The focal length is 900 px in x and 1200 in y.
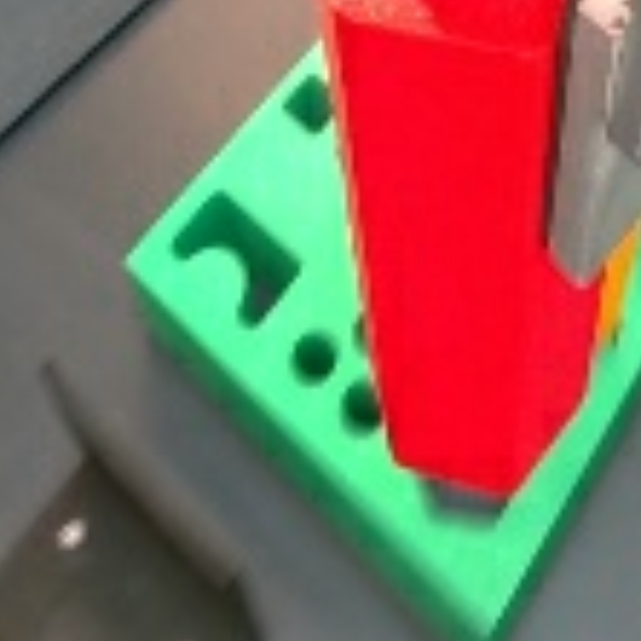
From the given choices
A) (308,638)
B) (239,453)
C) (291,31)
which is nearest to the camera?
(308,638)

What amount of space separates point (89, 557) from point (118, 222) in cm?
15.6

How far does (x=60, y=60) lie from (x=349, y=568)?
0.311 meters

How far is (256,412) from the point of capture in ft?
1.468

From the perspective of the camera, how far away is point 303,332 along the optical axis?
1.455 feet

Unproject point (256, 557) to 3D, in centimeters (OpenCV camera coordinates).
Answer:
(-3.0, 8.7, 45.3)

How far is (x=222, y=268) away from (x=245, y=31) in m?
0.182

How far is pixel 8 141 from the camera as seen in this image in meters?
0.576

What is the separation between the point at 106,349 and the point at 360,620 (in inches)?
7.13

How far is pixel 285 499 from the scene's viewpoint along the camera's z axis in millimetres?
464

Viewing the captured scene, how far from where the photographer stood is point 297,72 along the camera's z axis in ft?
1.674

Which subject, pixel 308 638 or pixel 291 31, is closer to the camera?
pixel 308 638

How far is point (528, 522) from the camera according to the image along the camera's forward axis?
1.290 feet

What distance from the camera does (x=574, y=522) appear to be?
0.443m

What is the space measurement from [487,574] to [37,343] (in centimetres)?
26.9

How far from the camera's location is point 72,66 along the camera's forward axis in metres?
0.591

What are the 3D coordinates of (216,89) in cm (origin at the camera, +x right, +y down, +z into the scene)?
(-6.4, -11.0, 57.8)

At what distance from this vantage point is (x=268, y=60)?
585 millimetres

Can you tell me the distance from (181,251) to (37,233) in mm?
112

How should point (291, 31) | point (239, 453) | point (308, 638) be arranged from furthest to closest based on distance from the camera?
point (291, 31), point (239, 453), point (308, 638)

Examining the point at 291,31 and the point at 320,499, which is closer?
the point at 320,499

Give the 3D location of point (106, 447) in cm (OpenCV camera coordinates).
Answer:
(-9.4, 4.2, 41.8)

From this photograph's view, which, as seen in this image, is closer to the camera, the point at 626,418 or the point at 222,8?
the point at 626,418
